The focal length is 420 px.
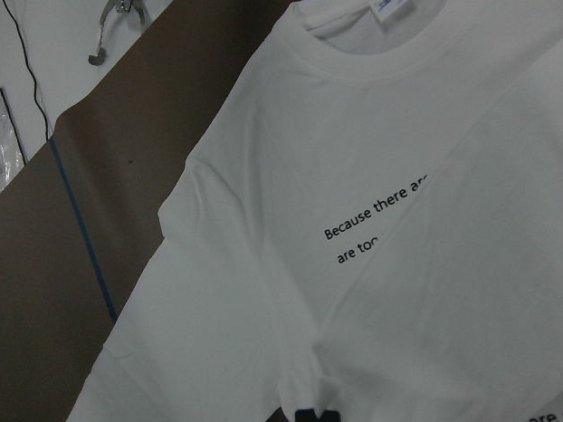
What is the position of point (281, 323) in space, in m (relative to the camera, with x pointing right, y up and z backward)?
(0.000, -0.104, -0.385)

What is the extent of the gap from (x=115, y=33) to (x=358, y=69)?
47.3 centimetres

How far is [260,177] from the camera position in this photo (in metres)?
0.397

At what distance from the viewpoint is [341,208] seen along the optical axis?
1.167 ft

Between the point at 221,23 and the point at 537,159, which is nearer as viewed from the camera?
the point at 537,159

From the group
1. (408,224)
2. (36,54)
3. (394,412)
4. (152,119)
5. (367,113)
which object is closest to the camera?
(394,412)

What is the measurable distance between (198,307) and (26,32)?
689 mm

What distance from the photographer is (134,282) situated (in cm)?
48.8

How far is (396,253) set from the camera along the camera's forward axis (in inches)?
9.96

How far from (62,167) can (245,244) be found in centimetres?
31.1

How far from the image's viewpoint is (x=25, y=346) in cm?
60.6

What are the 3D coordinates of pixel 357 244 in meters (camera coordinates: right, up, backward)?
(0.064, -0.028, -0.348)

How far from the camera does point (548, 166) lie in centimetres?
26.3

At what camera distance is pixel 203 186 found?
43.3 centimetres

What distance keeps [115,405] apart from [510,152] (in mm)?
501

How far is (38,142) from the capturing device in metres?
0.769

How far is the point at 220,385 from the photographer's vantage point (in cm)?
42.3

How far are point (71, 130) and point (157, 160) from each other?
16.4 cm

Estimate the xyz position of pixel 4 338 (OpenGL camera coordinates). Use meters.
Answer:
(-0.424, -0.195, -0.638)

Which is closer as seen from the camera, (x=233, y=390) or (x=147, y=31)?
(x=233, y=390)

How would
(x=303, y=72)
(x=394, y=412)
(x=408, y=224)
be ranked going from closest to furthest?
(x=394, y=412)
(x=408, y=224)
(x=303, y=72)

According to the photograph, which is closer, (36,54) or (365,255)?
(365,255)

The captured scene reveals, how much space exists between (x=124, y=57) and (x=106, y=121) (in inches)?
3.14
